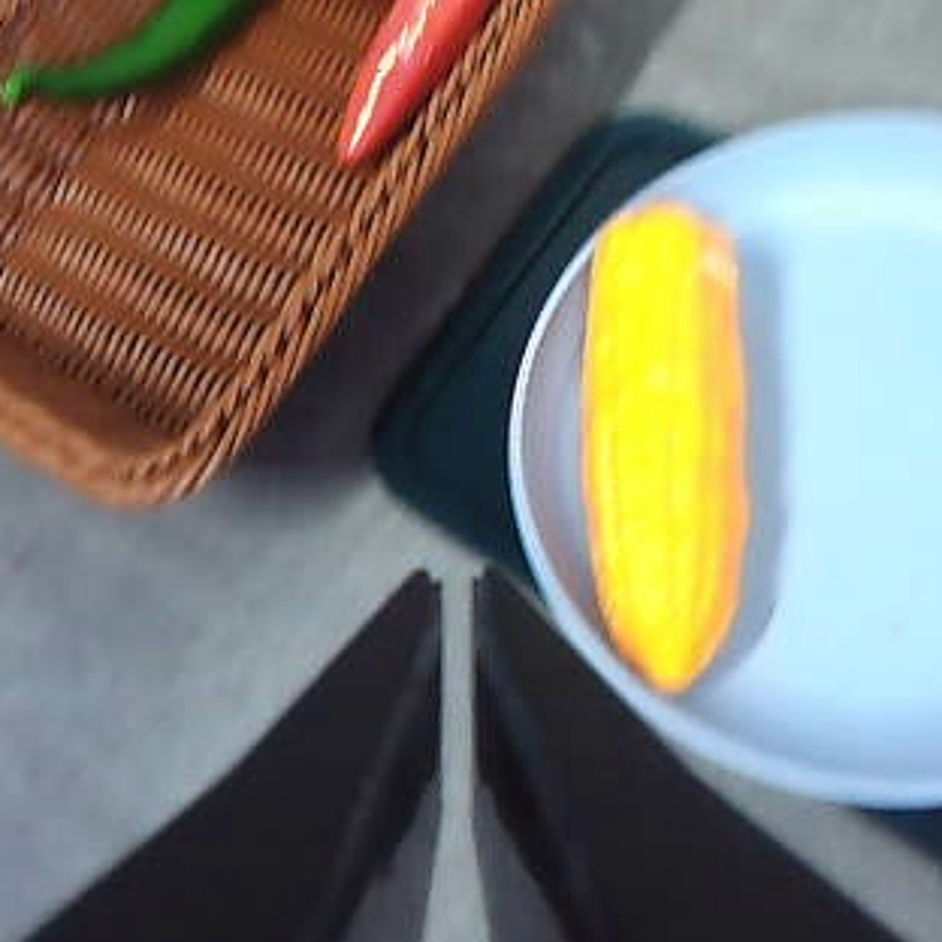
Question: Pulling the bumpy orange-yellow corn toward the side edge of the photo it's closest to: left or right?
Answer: right

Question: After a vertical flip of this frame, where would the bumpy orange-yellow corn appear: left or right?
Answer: right

